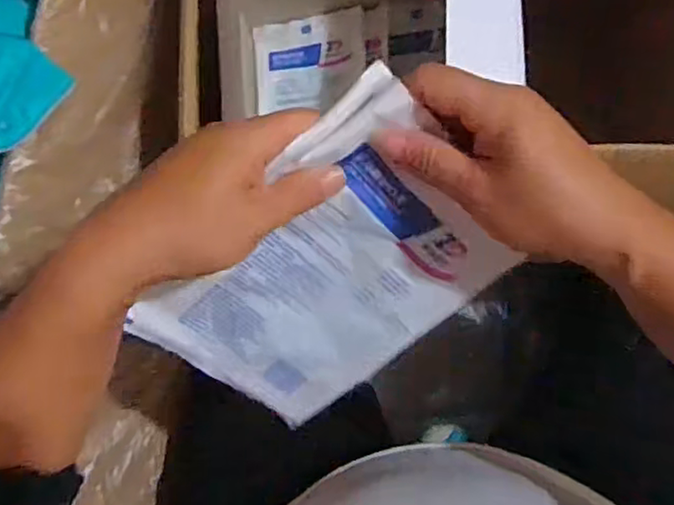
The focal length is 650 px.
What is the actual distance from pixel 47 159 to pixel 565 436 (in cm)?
50.7

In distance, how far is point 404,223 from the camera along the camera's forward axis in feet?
1.108

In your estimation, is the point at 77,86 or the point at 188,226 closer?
the point at 188,226

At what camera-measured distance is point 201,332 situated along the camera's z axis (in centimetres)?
36.4

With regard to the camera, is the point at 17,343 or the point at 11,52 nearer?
the point at 17,343

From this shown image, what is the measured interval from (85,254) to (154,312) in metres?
0.084

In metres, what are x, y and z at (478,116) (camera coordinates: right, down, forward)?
(0.062, -0.059, 0.284)

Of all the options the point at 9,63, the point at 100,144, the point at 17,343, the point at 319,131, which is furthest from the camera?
the point at 100,144

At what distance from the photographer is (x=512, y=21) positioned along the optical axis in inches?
22.28

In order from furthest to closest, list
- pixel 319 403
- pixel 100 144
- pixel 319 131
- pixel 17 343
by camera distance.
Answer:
pixel 100 144, pixel 319 403, pixel 319 131, pixel 17 343

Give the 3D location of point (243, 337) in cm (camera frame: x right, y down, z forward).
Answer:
(-5.3, 4.9, 37.4)

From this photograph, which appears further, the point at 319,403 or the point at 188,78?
the point at 188,78

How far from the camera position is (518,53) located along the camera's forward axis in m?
0.566

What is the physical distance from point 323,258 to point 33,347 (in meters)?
0.149

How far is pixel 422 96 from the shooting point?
0.292 m

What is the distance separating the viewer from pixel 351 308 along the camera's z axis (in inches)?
14.46

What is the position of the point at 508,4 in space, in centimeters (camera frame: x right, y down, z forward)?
(14.8, -21.4, 56.4)

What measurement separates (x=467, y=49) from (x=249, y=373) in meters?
0.323

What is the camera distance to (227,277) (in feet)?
1.138

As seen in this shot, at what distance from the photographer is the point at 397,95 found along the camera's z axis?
0.999 ft

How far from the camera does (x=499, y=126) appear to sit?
28.1 cm

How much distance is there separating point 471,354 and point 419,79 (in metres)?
0.361

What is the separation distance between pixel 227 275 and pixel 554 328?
0.323 m
